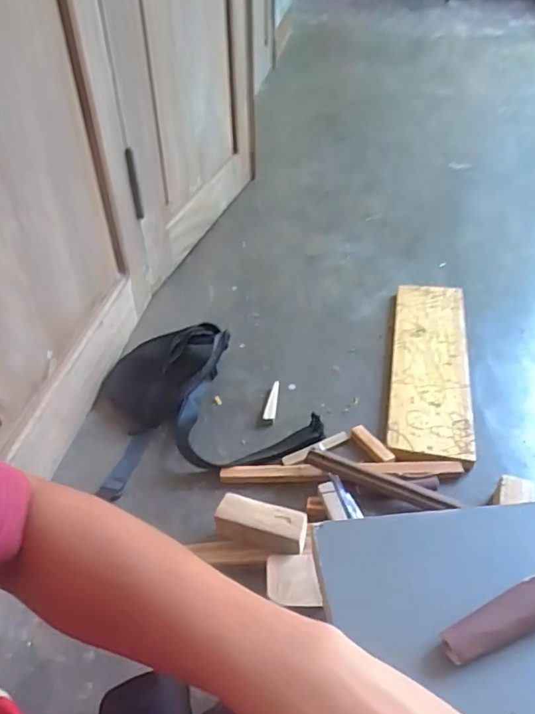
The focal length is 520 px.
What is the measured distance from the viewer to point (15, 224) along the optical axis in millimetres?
613

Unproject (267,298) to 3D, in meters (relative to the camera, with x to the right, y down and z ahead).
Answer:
(0.000, -0.113, 1.031)

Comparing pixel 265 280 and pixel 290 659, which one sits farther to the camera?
pixel 265 280

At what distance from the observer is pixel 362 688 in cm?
20.9

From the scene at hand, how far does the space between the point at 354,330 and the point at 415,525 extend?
580 millimetres

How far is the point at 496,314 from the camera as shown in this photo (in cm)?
98.2

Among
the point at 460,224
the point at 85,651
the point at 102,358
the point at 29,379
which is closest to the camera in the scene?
the point at 85,651

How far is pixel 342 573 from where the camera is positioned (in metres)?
0.371

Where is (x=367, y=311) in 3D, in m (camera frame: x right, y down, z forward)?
(0.182, -0.081, 0.968)

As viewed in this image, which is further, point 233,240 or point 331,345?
point 233,240

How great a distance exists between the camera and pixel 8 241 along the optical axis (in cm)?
59.9

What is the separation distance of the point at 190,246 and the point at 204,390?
45.5 centimetres

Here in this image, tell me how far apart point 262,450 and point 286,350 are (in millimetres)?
240

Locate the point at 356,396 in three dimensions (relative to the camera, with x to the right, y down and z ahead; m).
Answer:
(0.136, 0.061, 0.806)

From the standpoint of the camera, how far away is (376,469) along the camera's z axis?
679 mm

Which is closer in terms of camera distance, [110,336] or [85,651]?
[85,651]

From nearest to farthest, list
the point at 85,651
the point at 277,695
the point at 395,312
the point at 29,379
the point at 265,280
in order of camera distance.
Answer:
1. the point at 277,695
2. the point at 85,651
3. the point at 29,379
4. the point at 395,312
5. the point at 265,280

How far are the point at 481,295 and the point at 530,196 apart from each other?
0.605 metres

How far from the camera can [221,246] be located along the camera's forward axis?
3.979 ft

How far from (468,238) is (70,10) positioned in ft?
2.901

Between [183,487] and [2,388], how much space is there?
259 mm

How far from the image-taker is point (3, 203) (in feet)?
1.928

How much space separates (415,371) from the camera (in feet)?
2.707
